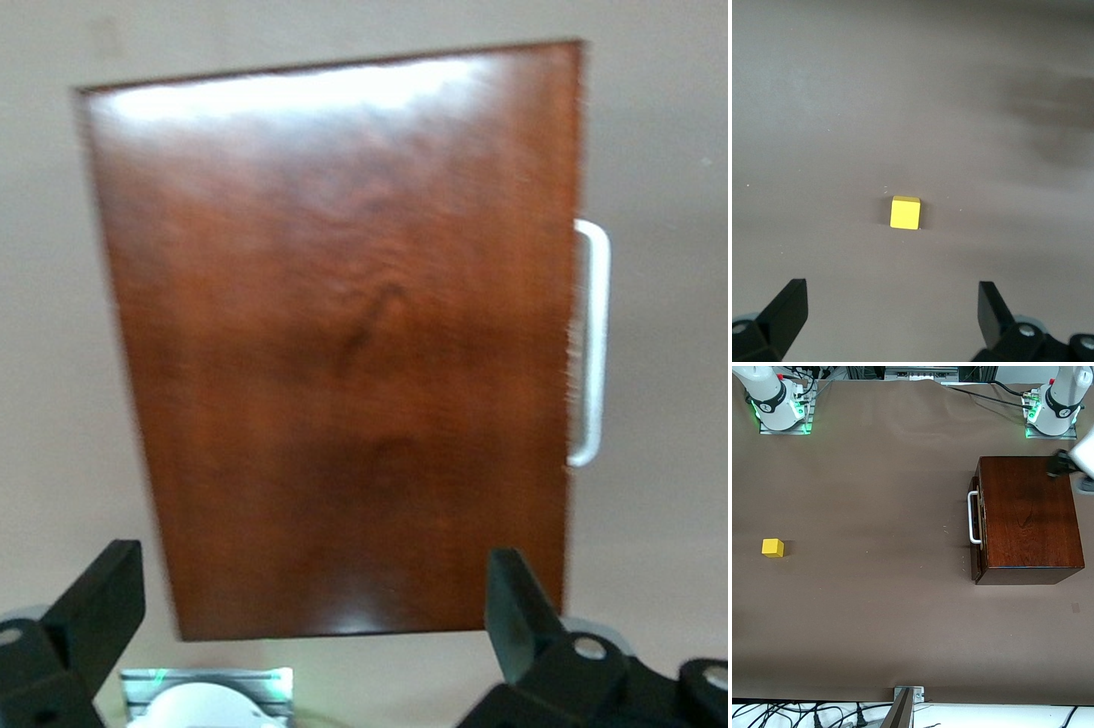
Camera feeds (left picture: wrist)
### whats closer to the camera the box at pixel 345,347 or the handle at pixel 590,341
The closer one is the box.

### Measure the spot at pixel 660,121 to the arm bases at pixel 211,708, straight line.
About 27 in.

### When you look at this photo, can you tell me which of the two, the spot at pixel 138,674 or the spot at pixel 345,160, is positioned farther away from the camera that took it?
It would be the spot at pixel 138,674.

